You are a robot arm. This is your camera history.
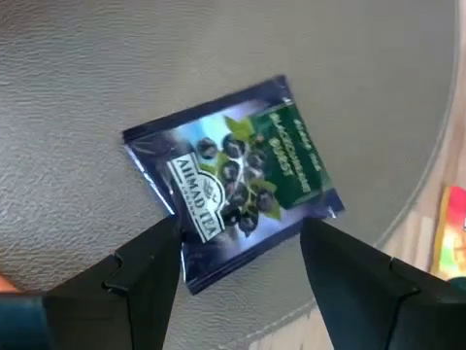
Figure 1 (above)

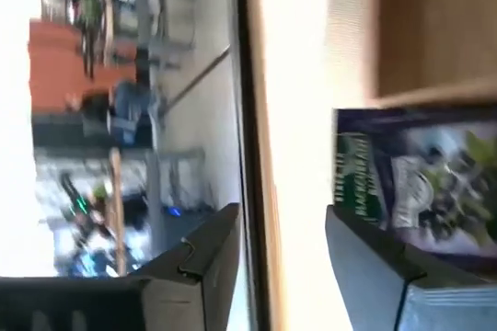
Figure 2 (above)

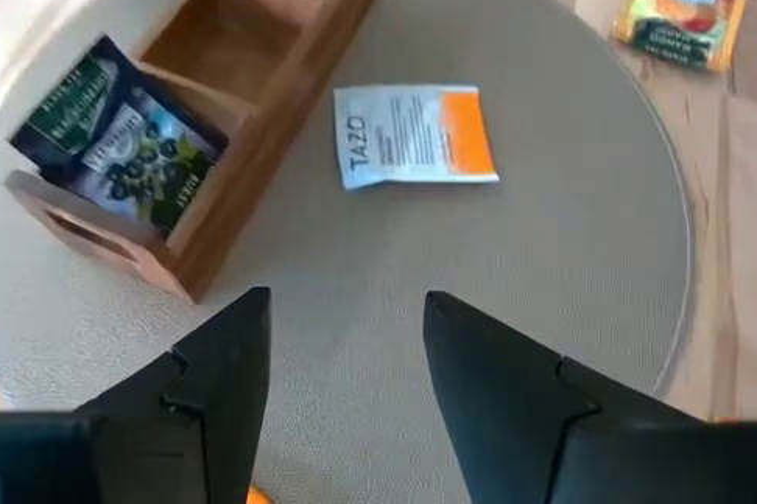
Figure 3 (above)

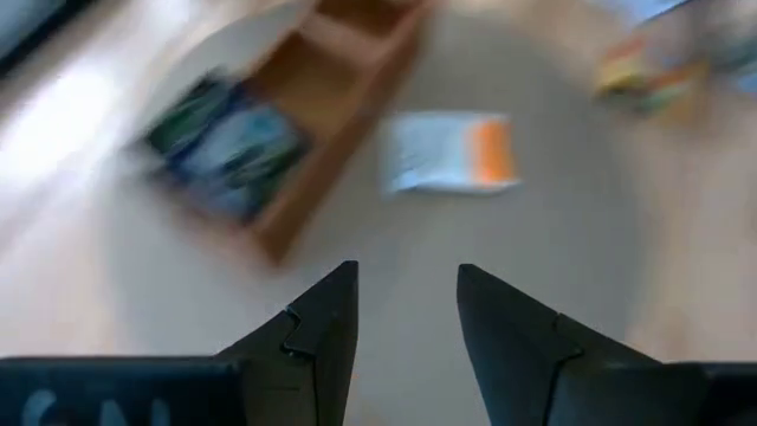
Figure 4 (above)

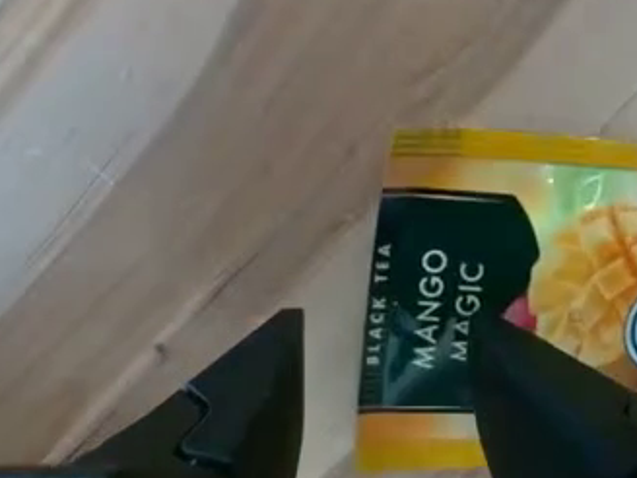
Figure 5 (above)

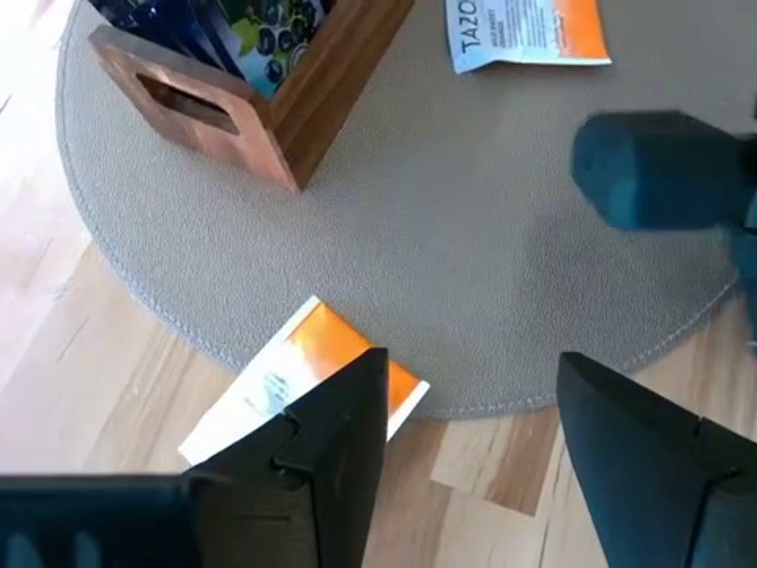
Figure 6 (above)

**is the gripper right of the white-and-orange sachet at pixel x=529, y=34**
No.

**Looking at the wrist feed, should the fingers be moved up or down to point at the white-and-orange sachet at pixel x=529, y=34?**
up

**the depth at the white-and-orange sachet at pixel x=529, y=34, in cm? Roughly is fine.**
26

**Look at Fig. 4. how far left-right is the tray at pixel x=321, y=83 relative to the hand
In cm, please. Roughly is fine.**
6 left

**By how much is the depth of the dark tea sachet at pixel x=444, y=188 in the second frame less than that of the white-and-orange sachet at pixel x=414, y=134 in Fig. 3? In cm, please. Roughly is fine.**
16

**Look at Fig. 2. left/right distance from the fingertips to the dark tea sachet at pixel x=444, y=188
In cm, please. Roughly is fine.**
6 right

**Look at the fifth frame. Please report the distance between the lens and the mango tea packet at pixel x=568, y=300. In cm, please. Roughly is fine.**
11

